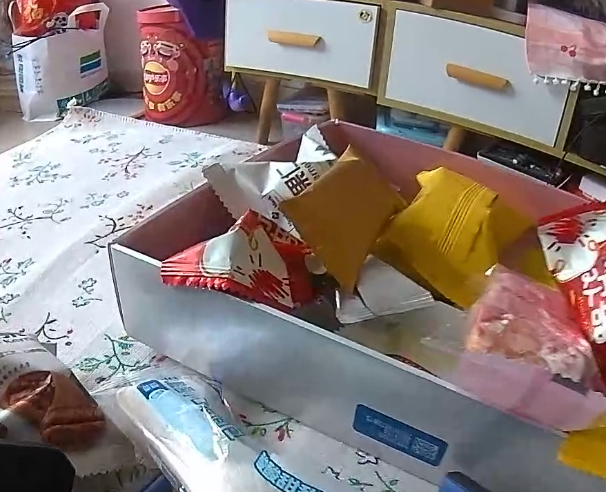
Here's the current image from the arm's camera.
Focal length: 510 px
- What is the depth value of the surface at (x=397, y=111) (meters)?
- 1.120 metres
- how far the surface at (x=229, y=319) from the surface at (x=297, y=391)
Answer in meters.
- 0.034 metres
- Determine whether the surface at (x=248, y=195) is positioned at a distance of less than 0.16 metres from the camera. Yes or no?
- no
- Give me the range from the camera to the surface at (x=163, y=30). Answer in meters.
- 1.267 metres
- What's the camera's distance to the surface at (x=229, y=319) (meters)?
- 0.171 metres
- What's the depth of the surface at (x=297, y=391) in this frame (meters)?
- 0.169 metres
